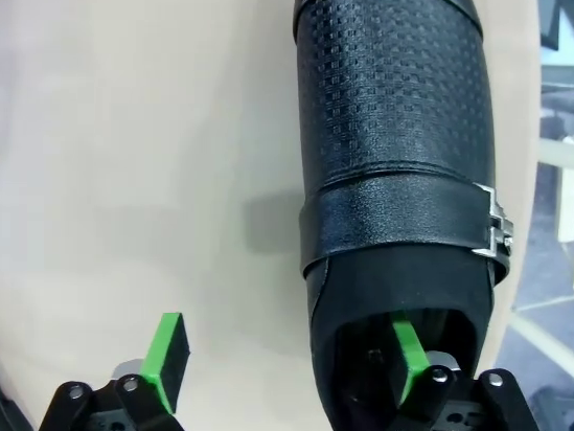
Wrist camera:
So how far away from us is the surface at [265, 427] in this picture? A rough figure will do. 11 in.
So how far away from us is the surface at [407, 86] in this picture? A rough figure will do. 5 in.
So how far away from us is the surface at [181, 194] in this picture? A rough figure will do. 8 in.
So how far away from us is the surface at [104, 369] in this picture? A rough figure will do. 11 in.
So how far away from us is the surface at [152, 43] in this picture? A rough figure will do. 7 in.
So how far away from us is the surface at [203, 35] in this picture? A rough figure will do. 7 in.
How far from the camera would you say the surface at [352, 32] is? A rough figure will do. 5 in.
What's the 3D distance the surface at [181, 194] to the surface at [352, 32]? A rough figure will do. 5 in.
